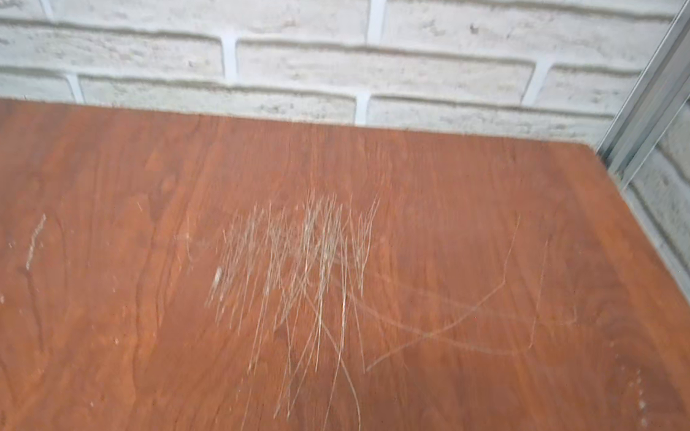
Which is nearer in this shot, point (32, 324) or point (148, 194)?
point (32, 324)

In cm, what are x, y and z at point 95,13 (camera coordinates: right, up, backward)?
(-22.9, 17.1, -38.3)

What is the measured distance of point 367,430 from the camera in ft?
0.709

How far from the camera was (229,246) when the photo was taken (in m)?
0.298

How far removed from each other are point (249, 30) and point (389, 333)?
29.2 centimetres

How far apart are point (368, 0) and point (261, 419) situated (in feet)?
1.103

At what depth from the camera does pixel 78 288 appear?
0.847 ft

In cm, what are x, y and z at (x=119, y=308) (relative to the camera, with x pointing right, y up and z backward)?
(-14.4, -5.6, -25.2)

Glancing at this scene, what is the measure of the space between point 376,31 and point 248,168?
0.169 metres

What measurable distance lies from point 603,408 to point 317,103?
13.46 inches

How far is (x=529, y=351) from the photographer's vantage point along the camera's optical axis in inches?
10.38

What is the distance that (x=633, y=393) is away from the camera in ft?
0.830

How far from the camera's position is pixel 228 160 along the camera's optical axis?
371mm

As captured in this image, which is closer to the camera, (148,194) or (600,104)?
(148,194)

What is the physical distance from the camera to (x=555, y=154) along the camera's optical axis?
1.402 ft

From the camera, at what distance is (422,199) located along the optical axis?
0.359 m

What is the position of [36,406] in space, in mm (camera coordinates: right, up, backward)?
(-167, -96, -205)

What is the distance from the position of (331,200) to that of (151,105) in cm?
23.4

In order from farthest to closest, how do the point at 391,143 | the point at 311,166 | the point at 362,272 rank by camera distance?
1. the point at 391,143
2. the point at 311,166
3. the point at 362,272

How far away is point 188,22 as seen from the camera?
0.392 metres

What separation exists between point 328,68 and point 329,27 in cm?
3.5

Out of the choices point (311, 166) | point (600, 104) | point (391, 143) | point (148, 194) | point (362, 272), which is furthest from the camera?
point (600, 104)

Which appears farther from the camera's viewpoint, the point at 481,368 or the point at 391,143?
the point at 391,143
